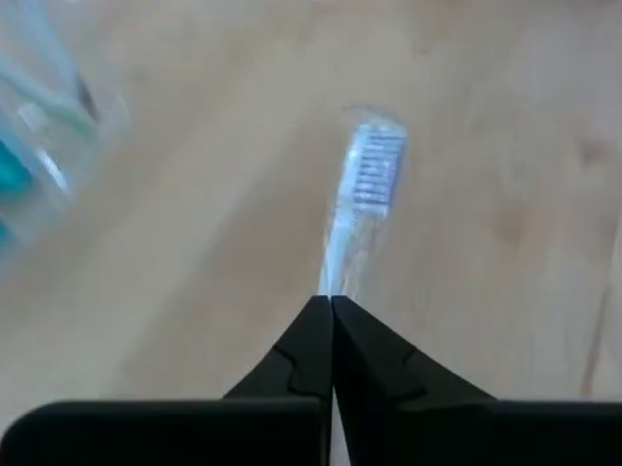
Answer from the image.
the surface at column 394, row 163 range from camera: 23.5 centimetres.
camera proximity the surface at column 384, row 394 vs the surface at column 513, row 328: The surface at column 384, row 394.
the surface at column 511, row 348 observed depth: 19.5 centimetres.
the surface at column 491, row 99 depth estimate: 26.5 centimetres.
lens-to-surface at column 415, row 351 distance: 7.5 centimetres.
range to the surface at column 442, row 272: 20.9 centimetres.
